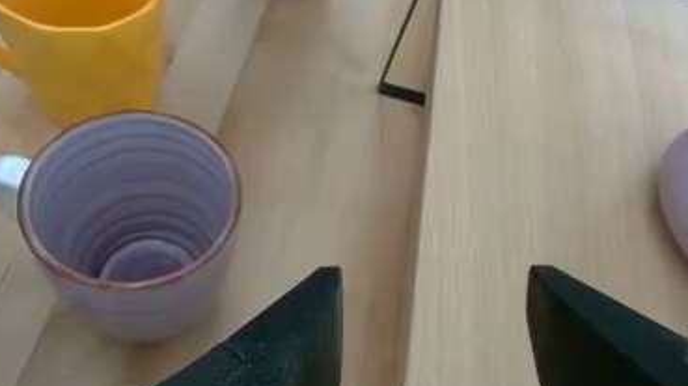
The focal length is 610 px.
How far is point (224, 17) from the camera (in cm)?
44.9
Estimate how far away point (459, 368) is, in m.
0.194
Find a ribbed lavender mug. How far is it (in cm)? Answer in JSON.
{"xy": [122, 200], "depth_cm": 29.8}
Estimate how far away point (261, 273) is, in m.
0.351
